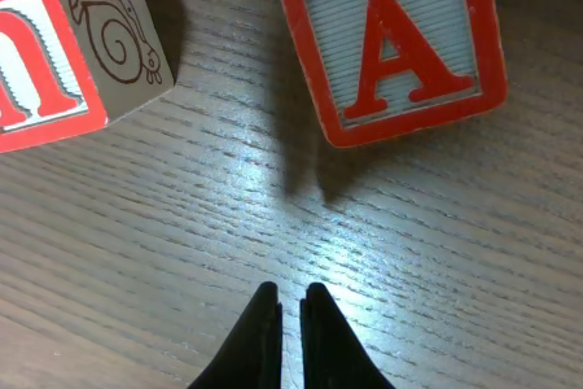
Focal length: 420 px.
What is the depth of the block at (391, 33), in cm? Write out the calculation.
Actual size ≈ 3.0 cm
Edge pixels: (299, 60), (494, 5)
Size in pixels = √((494 - 299)² + (60 - 5)²) = 203 px
Distance from the camera = focal length · actual size / size in pixels = 420 · 3.0 / 203 = 6.2 cm
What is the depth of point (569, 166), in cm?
9.7
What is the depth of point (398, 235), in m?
0.112
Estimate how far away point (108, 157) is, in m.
0.119
